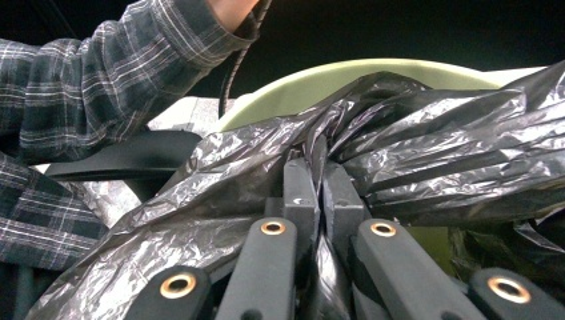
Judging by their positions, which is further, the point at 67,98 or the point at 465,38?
the point at 465,38

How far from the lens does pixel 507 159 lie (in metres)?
0.089

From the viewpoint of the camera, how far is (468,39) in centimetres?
106.9

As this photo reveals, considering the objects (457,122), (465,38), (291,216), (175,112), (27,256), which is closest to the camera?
(291,216)

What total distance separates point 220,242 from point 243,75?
1218mm

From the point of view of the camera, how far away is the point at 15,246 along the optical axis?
1.006 ft

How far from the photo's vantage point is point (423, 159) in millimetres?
95

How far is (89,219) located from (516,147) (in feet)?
1.460

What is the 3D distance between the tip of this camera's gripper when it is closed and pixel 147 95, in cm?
25.3

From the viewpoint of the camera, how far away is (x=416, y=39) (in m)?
1.076

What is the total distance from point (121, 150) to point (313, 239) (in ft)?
1.495

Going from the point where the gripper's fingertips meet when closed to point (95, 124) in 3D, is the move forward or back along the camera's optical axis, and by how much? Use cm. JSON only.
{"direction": "forward", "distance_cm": 20.8}

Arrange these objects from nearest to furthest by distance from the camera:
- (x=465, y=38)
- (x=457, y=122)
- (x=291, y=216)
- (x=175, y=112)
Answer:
1. (x=291, y=216)
2. (x=457, y=122)
3. (x=465, y=38)
4. (x=175, y=112)

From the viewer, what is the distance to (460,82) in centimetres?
19.8

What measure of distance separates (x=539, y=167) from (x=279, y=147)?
0.083m

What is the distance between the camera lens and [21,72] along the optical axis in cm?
30.5

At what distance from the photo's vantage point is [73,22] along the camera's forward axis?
3.300 ft

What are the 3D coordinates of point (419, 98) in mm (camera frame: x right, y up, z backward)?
(56, 25, -118)

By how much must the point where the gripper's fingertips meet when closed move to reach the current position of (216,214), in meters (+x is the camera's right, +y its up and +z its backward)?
(-0.034, -0.015, -0.001)

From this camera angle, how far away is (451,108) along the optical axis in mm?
106

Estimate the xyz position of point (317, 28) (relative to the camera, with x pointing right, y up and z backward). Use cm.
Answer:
(13.2, 48.4, -106.7)

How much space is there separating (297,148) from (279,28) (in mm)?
1079

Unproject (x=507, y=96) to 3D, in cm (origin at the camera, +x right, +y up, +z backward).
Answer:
(8.2, 2.3, -10.5)

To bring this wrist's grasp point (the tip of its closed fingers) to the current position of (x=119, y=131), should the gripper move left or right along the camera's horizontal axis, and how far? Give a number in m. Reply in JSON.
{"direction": "left", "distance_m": 0.198}

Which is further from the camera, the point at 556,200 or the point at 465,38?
the point at 465,38

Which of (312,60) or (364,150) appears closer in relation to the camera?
(364,150)

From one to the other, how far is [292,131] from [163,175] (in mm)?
372
